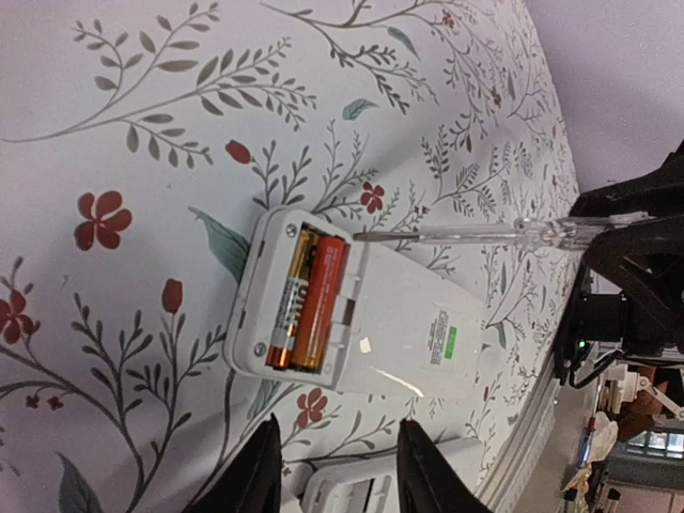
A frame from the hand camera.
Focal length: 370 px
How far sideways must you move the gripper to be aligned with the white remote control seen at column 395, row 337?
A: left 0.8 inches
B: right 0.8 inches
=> B: right 0.8 inches
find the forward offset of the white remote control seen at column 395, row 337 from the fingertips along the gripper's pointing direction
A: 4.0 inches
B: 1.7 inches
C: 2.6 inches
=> B: 1.7 inches
